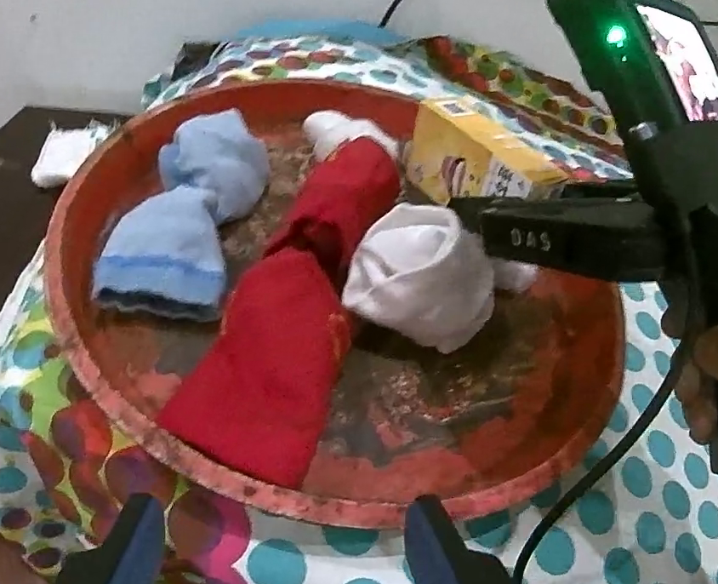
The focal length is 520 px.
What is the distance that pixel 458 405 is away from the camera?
0.838 feet

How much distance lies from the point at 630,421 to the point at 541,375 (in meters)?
0.066

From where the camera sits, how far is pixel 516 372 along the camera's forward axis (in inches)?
10.94

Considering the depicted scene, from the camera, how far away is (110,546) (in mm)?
80

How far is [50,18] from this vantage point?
0.527 metres

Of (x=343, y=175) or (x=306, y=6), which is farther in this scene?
(x=306, y=6)

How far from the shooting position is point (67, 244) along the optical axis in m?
0.233

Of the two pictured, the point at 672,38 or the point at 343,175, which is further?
the point at 343,175

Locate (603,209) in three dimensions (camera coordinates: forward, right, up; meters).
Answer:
(0.165, 0.085, 0.030)

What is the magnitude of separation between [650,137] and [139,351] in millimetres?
233

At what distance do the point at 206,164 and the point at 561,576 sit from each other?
279 mm

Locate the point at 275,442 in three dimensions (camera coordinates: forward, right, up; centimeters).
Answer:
(18.6, -3.1, -5.5)

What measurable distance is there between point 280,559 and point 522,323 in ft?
0.640

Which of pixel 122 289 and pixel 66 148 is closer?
pixel 122 289

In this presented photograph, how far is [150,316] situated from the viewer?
249 mm

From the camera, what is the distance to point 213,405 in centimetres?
20.2

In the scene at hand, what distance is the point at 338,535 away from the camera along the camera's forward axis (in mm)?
200

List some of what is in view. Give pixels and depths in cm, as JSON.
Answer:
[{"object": "yellow box", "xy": [480, 163], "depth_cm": 25.3}]
